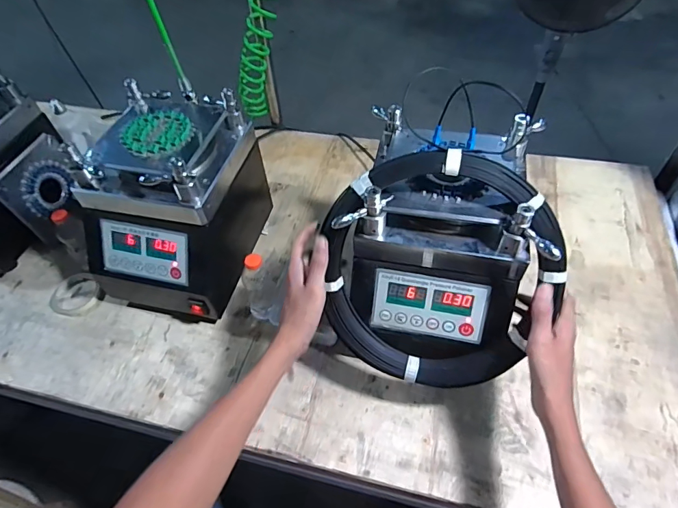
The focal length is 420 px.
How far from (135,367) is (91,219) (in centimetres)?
25.6

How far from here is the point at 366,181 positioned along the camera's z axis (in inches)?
21.04

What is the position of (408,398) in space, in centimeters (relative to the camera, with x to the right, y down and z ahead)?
(10.7, 22.3, 65.1)

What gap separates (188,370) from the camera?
70.7cm

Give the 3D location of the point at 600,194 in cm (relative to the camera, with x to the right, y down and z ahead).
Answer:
(54.5, -12.3, 88.0)

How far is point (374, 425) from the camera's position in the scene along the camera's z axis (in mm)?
630

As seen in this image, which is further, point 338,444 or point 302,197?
point 302,197

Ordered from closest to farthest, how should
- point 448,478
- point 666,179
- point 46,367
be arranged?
point 448,478 → point 46,367 → point 666,179

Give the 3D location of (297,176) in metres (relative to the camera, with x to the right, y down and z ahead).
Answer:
(-0.097, -0.180, 0.990)

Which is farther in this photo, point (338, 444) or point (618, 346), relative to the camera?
point (618, 346)

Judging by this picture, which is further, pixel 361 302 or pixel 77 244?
pixel 77 244

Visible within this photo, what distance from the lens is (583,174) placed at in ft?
3.017

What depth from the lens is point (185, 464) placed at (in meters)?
0.408

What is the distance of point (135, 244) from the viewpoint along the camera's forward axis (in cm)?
67.5

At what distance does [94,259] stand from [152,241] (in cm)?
11.7

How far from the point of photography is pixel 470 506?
564 mm

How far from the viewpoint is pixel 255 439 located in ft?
2.069

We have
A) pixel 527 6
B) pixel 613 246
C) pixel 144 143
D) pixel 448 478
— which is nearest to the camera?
pixel 448 478

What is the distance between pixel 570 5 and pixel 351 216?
1.257 m

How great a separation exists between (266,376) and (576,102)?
2.370 meters

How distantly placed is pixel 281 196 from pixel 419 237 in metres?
0.480

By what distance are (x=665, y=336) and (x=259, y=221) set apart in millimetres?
735

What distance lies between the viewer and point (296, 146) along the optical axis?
1064 millimetres
